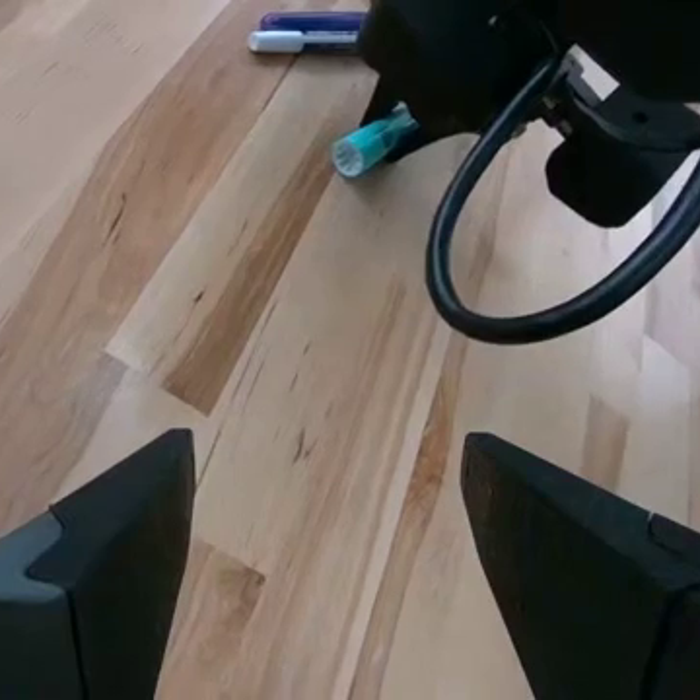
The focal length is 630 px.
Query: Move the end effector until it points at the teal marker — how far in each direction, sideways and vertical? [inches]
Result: right 1.2 inches, up 1.9 inches
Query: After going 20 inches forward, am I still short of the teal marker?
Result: no
